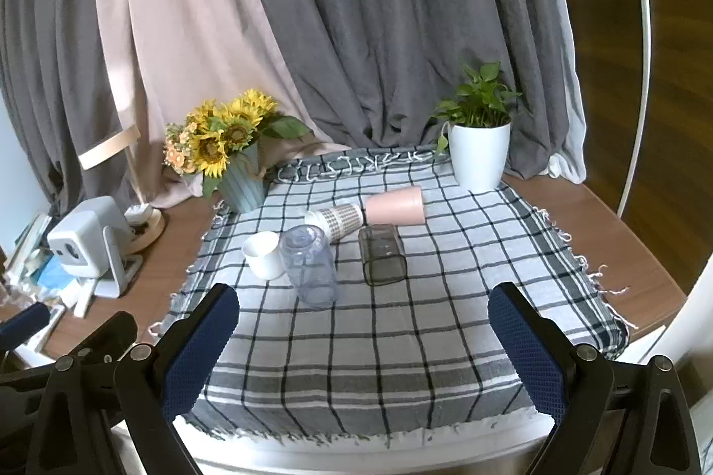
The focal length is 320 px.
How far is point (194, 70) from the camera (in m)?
0.664
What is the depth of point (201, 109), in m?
0.612
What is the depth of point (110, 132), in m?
0.736
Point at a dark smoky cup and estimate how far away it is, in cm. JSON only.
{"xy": [383, 262], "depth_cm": 52.0}
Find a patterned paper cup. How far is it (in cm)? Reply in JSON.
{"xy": [337, 220], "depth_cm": 56.4}
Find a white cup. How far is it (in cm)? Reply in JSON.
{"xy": [265, 262], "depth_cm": 49.1}
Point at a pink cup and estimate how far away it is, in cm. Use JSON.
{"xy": [395, 205], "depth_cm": 57.5}
